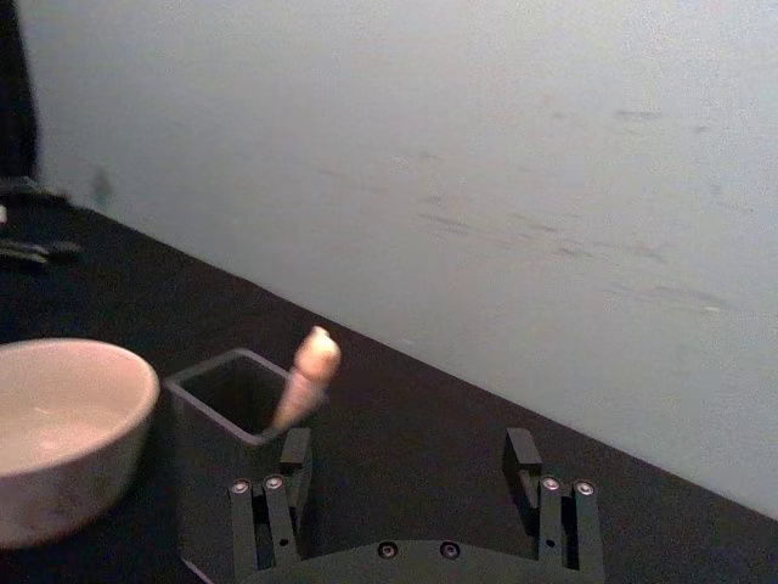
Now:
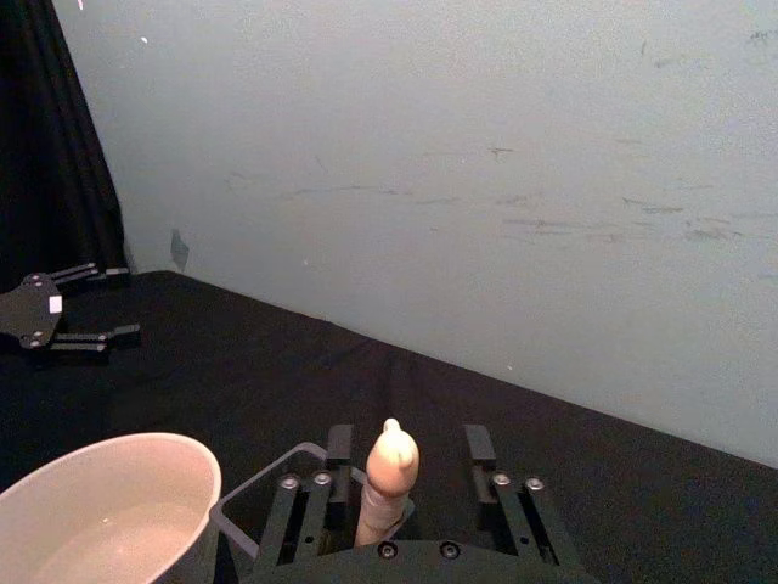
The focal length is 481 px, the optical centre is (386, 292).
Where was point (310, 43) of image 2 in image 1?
[277, 21]
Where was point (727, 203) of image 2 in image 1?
[585, 231]
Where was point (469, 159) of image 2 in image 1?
[401, 158]
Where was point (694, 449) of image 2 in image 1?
[535, 417]
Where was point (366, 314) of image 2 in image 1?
[286, 278]
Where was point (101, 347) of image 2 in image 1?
[42, 259]
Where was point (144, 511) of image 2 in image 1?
[67, 412]
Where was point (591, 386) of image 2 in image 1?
[468, 362]
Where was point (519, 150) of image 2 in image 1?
[443, 158]
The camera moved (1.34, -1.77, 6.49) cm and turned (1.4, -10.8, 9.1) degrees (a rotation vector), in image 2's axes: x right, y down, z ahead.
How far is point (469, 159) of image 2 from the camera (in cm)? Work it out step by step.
Match in image 1: (401, 158)
Lens distortion: small
Corrected for the turn = (401, 158) rotated by (-1.4, 10.8, -9.1) degrees = (472, 160)
Parallax in x = 472 − 469 = 3 px, too small to triangulate
Estimated depth ≈ 42.3 cm
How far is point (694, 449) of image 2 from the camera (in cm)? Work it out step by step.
Match in image 1: (535, 417)
Lens distortion: small
Corrected for the turn = (535, 417) rotated by (-1.4, 10.8, -9.1) degrees = (664, 406)
Parallax in y = 406 − 449 = -43 px
Pixels from centre = 406 − 292 = 114 px
Depth = (focal length × move down − pixels from centre × move ahead) ÷ parallax = (481 × (-1.77) − 114 × 6.49) ÷ (-43) = (-851.37 − 739.86) ÷ (-43) = -1591.23 ÷ (-43) = 37.0 cm
